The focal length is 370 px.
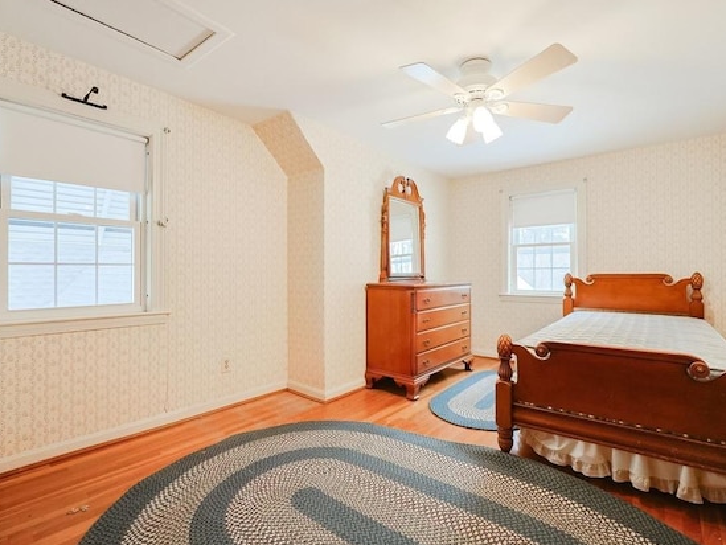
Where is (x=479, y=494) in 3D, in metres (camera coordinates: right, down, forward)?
(0.58, 1.10, 1.79)

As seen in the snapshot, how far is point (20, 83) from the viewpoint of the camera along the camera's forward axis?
7.13 ft

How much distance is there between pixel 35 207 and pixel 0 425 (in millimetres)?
1241

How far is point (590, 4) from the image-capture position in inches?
65.7

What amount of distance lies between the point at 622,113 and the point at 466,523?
10.2ft

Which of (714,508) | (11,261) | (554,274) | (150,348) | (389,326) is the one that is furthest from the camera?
(554,274)

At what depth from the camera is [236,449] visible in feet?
7.68

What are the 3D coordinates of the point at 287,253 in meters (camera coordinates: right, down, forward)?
(-0.72, -0.19, 3.62)

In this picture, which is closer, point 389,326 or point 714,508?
point 714,508

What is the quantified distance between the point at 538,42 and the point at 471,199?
115 inches

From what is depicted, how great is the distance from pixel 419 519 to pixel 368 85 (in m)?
2.55

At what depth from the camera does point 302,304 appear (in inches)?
137

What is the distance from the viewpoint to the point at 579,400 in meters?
1.91

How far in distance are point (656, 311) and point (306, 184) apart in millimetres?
3613

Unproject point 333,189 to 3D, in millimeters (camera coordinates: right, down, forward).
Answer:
(-255, -756, 3379)

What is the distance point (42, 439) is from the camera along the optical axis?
2.28 meters

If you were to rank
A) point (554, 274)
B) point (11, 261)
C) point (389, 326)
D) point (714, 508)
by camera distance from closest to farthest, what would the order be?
point (714, 508) → point (11, 261) → point (389, 326) → point (554, 274)

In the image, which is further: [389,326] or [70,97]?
[389,326]

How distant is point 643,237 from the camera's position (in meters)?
3.61

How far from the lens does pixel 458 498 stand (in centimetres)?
177

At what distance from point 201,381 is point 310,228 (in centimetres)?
155

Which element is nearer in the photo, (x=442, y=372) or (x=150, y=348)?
(x=150, y=348)

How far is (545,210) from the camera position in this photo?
167 inches
